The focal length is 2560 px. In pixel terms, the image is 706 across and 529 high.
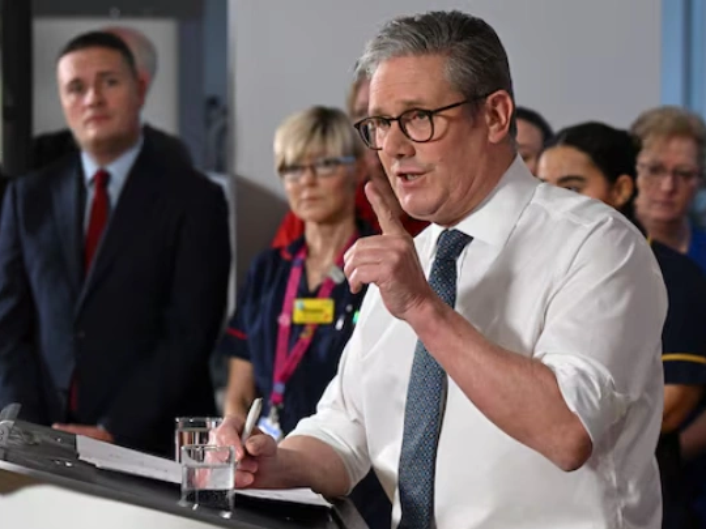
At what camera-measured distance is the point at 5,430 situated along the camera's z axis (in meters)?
3.57

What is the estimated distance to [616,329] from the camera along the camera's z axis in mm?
3489

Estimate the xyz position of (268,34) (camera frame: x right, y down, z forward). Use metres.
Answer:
(-0.27, -0.73, 8.13)

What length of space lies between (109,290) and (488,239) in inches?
158

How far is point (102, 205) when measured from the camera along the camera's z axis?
8.07 metres

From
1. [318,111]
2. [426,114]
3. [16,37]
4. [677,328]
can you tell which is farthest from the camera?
[16,37]

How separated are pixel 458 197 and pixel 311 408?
10.3 ft

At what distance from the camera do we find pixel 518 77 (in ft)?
25.7

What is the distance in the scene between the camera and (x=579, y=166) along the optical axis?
6.79 meters

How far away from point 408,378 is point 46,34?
5.27 meters

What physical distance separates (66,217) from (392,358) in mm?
4043

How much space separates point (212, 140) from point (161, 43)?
1.33 feet

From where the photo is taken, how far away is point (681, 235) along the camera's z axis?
747 centimetres

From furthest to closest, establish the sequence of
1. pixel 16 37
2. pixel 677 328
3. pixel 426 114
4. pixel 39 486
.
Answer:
pixel 16 37, pixel 677 328, pixel 426 114, pixel 39 486

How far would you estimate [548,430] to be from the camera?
11.0ft

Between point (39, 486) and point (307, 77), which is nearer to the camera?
point (39, 486)

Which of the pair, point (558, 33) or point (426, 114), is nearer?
point (426, 114)

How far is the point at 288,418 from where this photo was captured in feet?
23.3

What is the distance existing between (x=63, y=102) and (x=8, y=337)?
0.95 meters

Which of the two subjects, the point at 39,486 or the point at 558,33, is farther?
the point at 558,33

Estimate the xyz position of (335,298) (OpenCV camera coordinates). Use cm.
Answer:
(-5, 10, 721)

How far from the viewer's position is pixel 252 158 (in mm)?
8193

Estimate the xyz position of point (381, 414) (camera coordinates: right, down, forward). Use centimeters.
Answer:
(4, 24, 408)
